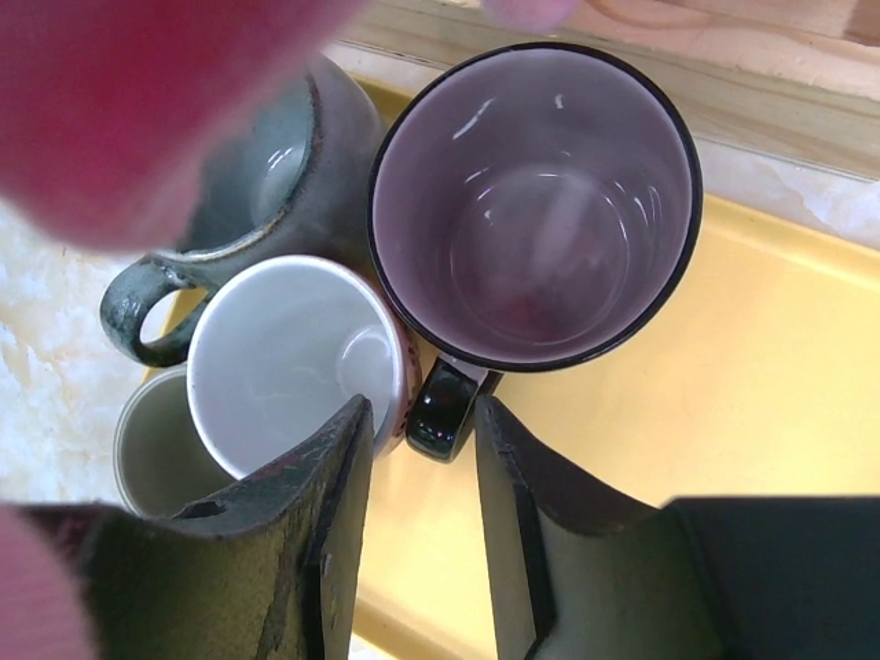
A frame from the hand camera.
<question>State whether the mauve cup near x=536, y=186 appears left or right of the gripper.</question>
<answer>Right.</answer>
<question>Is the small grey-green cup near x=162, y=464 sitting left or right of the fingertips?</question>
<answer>Left.</answer>
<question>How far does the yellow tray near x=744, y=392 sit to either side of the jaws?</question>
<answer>Right by 12.1cm.</answer>
